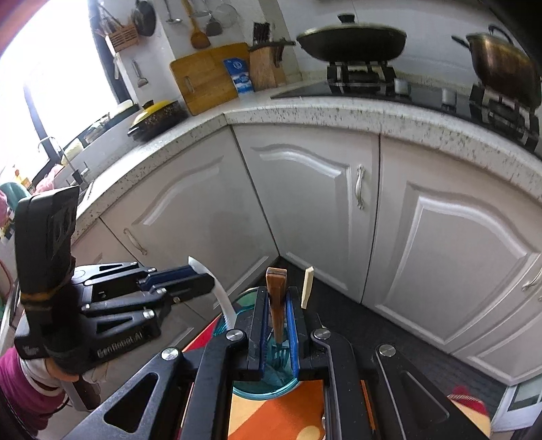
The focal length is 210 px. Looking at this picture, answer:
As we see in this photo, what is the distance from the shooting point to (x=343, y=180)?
17.39 inches

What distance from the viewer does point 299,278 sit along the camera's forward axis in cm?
92.5

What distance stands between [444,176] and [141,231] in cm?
71.0

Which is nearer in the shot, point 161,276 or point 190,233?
point 161,276

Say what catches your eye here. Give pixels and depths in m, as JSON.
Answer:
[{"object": "brown wooden chopsticks", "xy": [276, 299], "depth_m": 0.112}, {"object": "fork", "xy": [279, 355], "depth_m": 0.212}]

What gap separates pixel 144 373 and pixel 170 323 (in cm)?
79.6

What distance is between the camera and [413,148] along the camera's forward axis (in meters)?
0.27

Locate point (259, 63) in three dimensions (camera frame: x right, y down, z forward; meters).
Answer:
(-0.051, -0.676, 0.717)

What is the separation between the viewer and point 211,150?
1.941 ft

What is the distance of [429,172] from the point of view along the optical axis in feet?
0.89

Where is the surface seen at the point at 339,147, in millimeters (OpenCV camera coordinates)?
(137, -148, 389)

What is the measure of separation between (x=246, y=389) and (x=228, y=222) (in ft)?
2.00

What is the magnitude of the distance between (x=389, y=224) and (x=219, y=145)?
20.35 inches

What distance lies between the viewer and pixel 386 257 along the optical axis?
479 mm

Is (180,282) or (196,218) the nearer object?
(180,282)

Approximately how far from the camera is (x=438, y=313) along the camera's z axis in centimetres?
41.5

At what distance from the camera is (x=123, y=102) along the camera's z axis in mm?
739

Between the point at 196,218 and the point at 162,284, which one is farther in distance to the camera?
the point at 196,218
